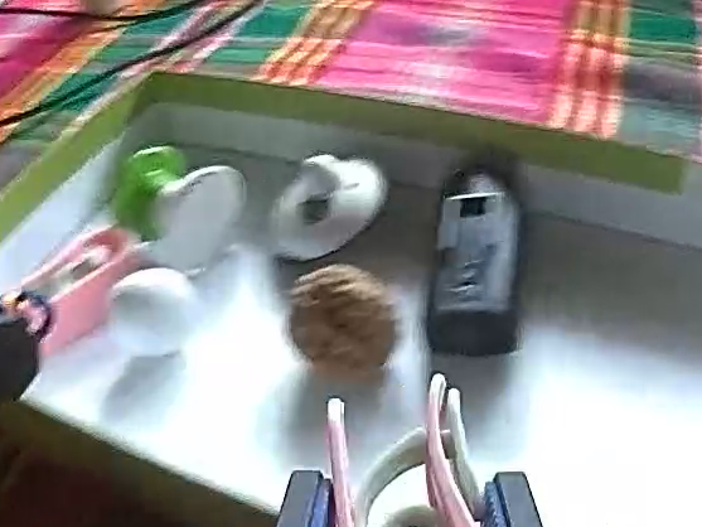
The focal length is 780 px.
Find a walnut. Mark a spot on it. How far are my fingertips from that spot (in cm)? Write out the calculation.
Where the fingertips would meet: at (404, 515), depth ~ 12.9 cm
Walnut: at (344, 317), depth ~ 19.8 cm
Ahead = object depth - fingertip depth = 19.8 - 12.9 = 6.9 cm
Right of the fingertips ~ -1.5 cm
Down from the fingertips ~ -3.2 cm
Straight-line distance = sqrt(ahead**2 + right**2 + down**2) = sqrt(6.9**2 + (-1.5)**2 + (-3.2)**2) = 7.8 cm
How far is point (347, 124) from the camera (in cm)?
26.3
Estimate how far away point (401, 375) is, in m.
0.21
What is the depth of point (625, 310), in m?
0.22
